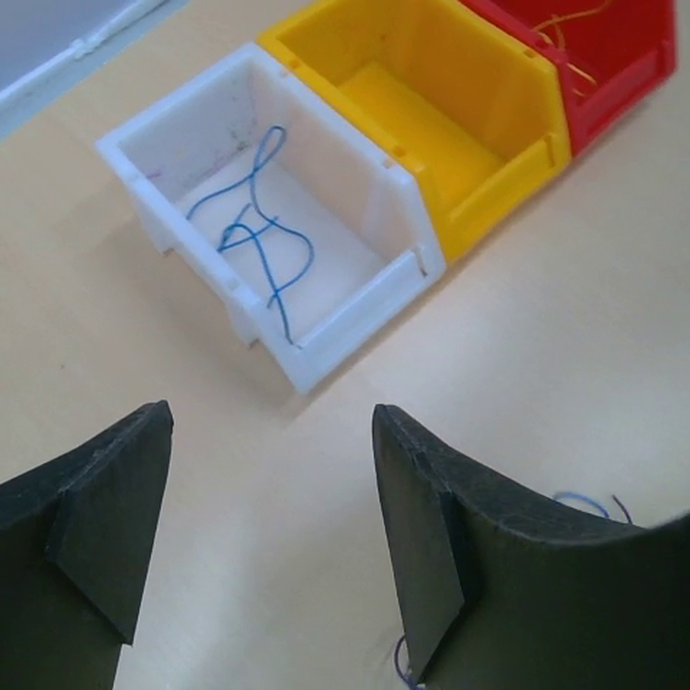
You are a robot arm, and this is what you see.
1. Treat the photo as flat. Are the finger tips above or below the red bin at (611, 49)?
The finger tips appear below the red bin at (611, 49) in the photo.
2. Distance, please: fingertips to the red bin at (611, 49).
The distance separating the red bin at (611, 49) from the fingertips is 418 millimetres.
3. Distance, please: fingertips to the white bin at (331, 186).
The distance separating the white bin at (331, 186) from the fingertips is 242 millimetres.
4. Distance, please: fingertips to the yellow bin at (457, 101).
The distance separating the yellow bin at (457, 101) from the fingertips is 332 millimetres.
